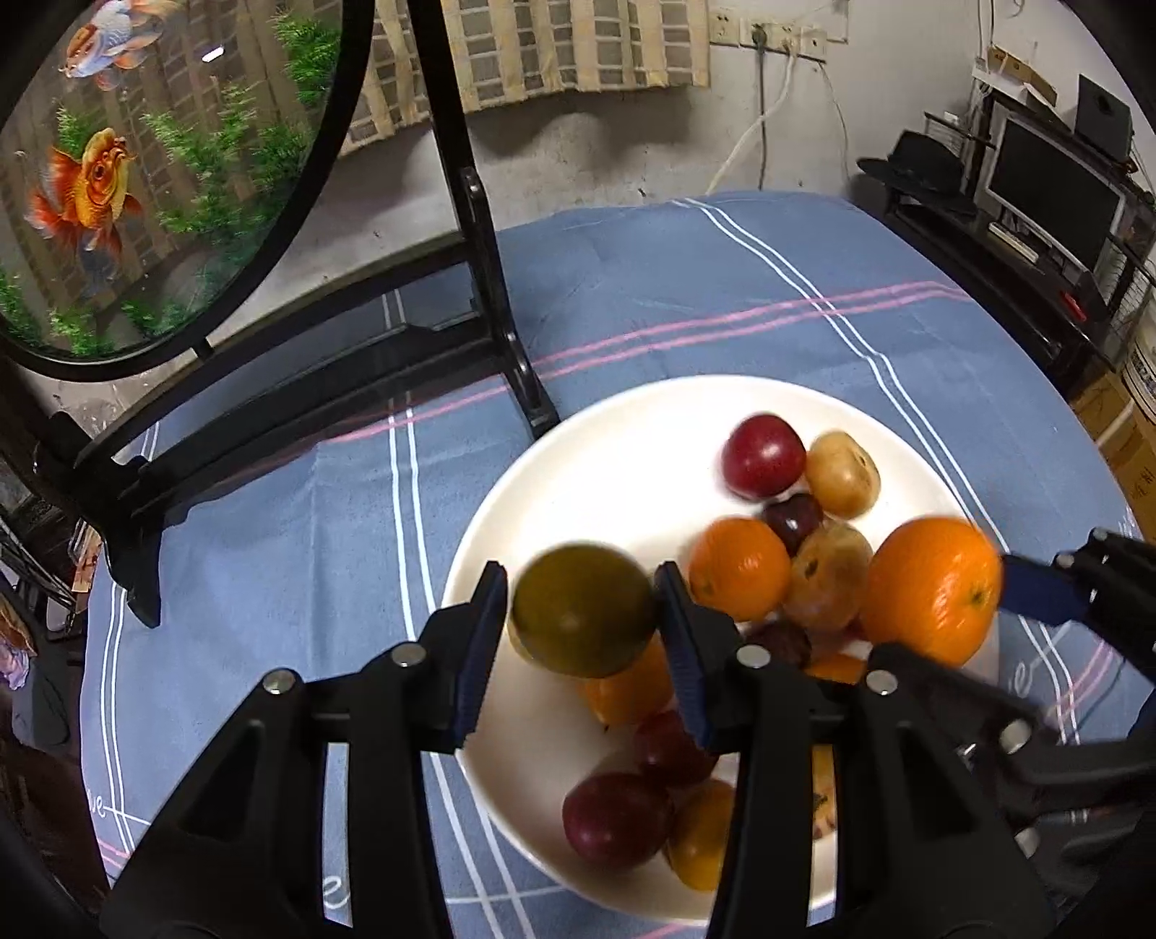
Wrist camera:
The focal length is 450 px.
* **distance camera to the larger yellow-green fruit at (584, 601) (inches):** 3.9
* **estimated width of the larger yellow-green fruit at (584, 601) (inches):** 1.4
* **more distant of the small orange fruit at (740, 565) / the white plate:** white plate
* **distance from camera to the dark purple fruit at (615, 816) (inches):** 4.3
